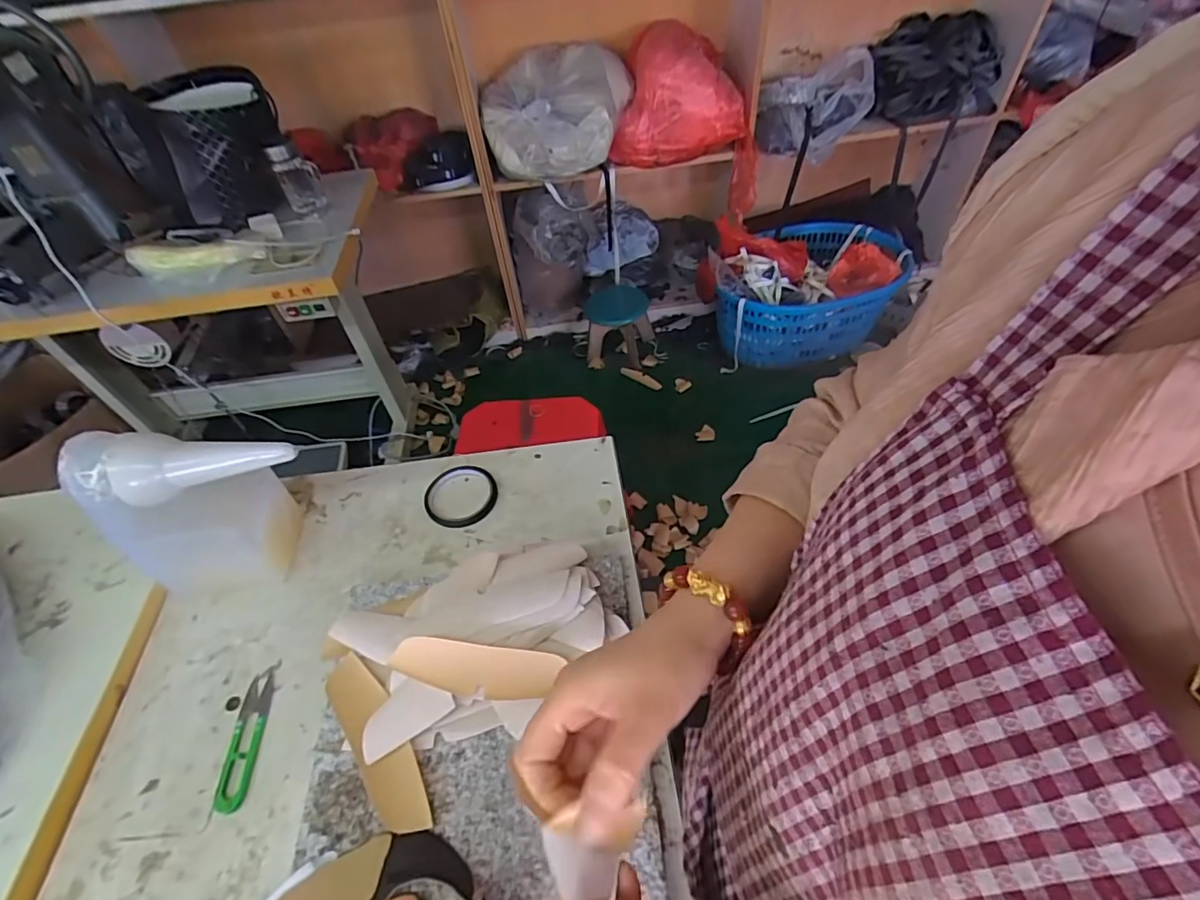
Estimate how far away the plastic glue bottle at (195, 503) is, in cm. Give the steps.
Opposite edges: (62, 488), (301, 506)
Real size ≈ 25.7 cm
Apparent size = √((301 − 62)² + (506 − 488)²) = 240 px
Focal length ≈ 540 px
Distance from the camera = focal length × real size ÷ apparent size = 540 × 25.7 ÷ 240 = 57.8 cm
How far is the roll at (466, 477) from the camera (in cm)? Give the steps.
Opposite edges: (423, 496), (498, 496)
Real size ≈ 9.6 cm
Apparent size = 498 − 423 = 75 px
Distance from the camera = focal length × real size ÷ apparent size = 540 × 9.6 ÷ 75 = 69.1 cm
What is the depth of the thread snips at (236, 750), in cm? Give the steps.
Opposite edges: (267, 669), (226, 814)
Real size ≈ 14.6 cm
Apparent size = √((267 − 226)² + (814 − 669)²) = 151 px
Distance from the camera = focal length × real size ÷ apparent size = 540 × 14.6 ÷ 151 = 52.2 cm
